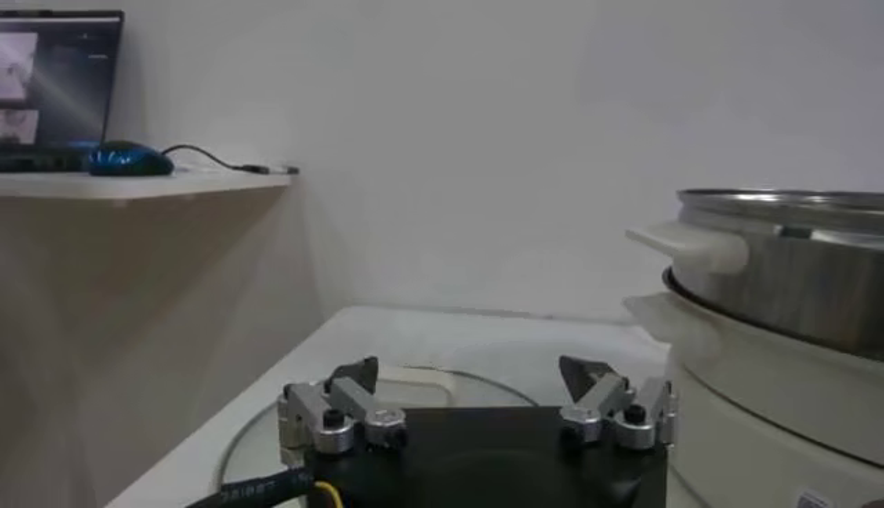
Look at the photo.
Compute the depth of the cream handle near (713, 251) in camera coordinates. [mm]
around 270 millimeters

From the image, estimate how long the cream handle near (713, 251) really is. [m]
around 0.083 meters

